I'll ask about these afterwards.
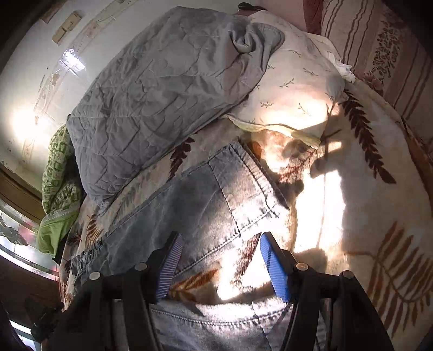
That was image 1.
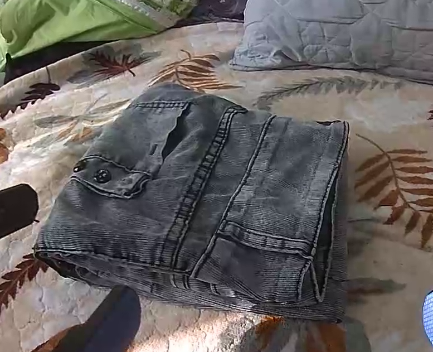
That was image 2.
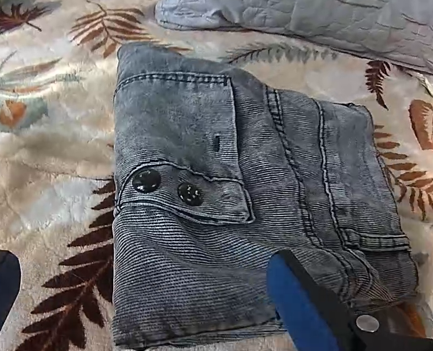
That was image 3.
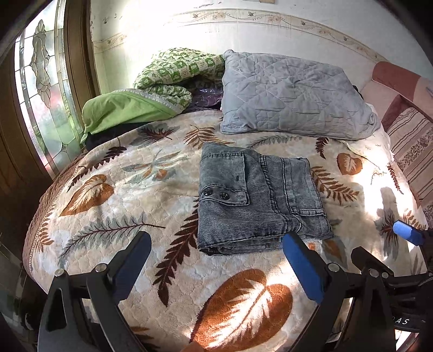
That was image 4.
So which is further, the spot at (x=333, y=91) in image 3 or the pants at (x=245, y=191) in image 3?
spot at (x=333, y=91) in image 3

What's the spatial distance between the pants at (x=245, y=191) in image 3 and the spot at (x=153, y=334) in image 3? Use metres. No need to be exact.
0.10

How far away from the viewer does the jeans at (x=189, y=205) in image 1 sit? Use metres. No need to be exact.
0.25

